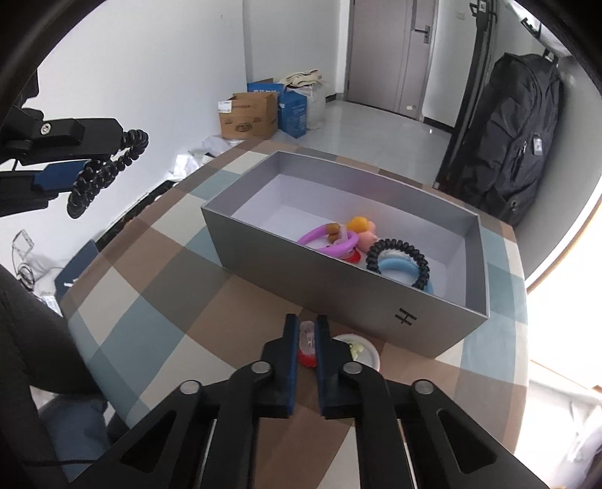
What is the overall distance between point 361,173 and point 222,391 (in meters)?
0.17

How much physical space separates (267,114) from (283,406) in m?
1.15

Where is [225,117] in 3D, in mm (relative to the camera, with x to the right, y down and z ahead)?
(-403, -707, 930)

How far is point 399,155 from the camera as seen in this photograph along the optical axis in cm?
125.6

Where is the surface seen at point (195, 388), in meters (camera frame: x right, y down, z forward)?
(-0.037, 0.042, 0.063)

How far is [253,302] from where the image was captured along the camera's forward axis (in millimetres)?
165

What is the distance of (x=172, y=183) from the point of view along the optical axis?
91.0 centimetres

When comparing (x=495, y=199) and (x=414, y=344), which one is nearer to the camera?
(x=414, y=344)

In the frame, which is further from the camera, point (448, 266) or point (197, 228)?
point (197, 228)

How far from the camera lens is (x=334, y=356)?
0.09 metres

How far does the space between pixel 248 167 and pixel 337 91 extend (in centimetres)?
244.7

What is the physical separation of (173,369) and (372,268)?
0.524 ft

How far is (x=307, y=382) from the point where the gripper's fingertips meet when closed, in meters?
0.04

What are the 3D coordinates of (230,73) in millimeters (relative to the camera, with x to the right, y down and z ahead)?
(-405, -988, 868)

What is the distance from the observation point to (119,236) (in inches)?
8.02

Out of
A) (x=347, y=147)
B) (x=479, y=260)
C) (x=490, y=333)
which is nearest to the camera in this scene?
(x=479, y=260)

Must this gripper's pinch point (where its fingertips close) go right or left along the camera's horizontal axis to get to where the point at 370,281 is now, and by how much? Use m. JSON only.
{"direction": "right", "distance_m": 0.029}

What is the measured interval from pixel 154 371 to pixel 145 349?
0.067 ft

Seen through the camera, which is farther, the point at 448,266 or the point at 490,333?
the point at 448,266

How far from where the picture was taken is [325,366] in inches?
3.19

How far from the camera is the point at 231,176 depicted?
272 millimetres

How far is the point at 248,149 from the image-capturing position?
323 millimetres

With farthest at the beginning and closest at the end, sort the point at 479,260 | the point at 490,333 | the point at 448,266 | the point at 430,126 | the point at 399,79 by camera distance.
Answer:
the point at 430,126
the point at 399,79
the point at 448,266
the point at 490,333
the point at 479,260

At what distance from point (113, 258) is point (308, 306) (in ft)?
0.70

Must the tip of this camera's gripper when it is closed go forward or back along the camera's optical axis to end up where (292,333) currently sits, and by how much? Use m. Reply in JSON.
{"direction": "back", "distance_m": 0.028}

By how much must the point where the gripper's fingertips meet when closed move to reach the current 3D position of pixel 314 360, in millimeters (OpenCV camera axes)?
(3, 23, 1)

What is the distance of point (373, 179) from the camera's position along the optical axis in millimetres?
171
